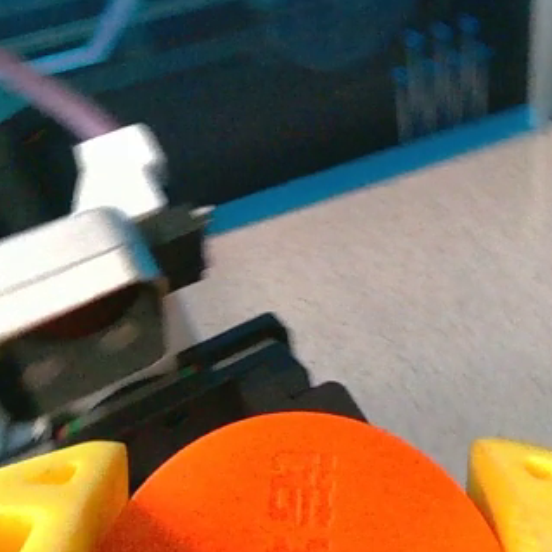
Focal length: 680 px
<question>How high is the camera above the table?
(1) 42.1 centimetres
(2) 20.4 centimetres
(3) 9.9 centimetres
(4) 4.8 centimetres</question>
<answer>1</answer>
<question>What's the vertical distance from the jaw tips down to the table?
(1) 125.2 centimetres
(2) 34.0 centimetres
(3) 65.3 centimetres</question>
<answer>2</answer>
